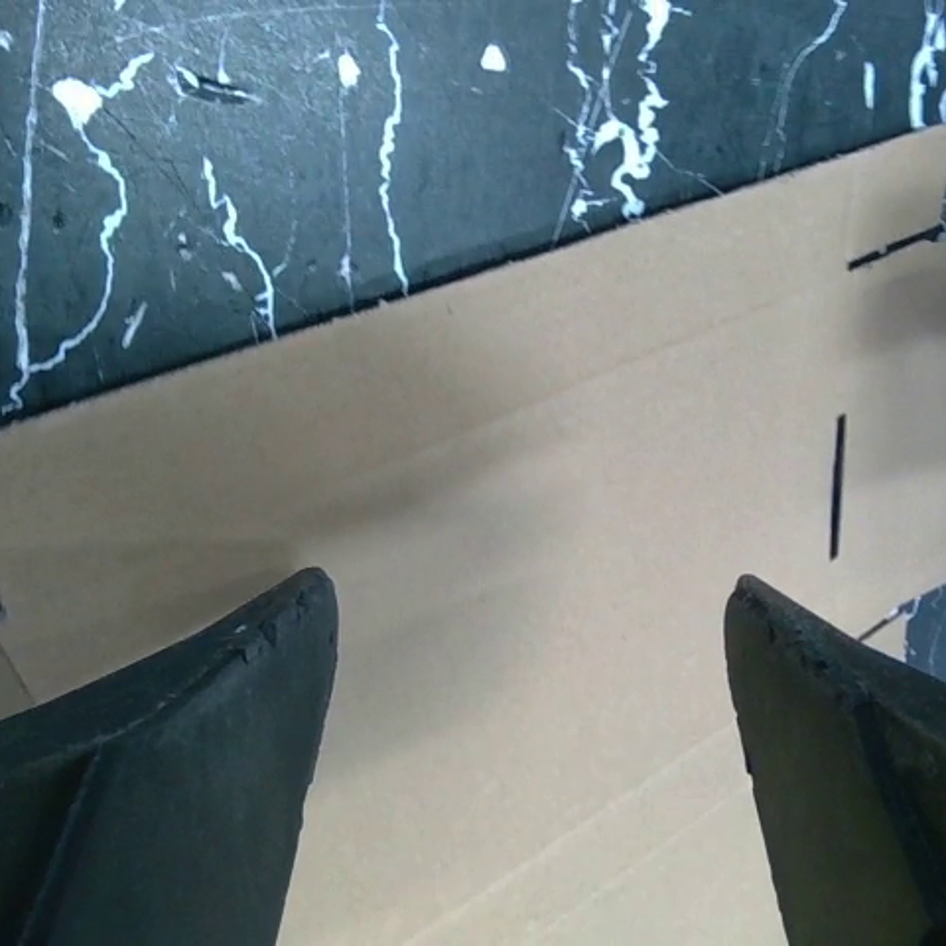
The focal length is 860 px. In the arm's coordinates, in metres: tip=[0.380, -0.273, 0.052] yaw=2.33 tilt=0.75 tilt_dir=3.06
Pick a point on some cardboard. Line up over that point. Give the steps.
Cardboard: pixel (535, 444)
Where the gripper would land: (437, 515)
Error right in the picture: about 0.024 m
Error up in the picture: about 0.011 m
Picture right, in the arm's axes = (cos(yaw), sin(yaw)) = (cos(2.33), sin(2.33)) = (-0.688, 0.725)
Picture up, in the arm's axes = (-sin(yaw), cos(yaw)) = (-0.725, -0.688)
Move = error right * picture right + error up * picture up = 0.024 * (-0.688, 0.725) + 0.011 * (-0.725, -0.688) = (-0.024, 0.010) m
Goal = tip + move = (0.380, -0.273) + (-0.024, 0.010) = (0.356, -0.263) m
Length of the move = sqrt((-0.024)^2 + 0.010^2) = 0.026 m
Lined up before the move (within 0.02 m)? 0.026 >= 0.02, so no
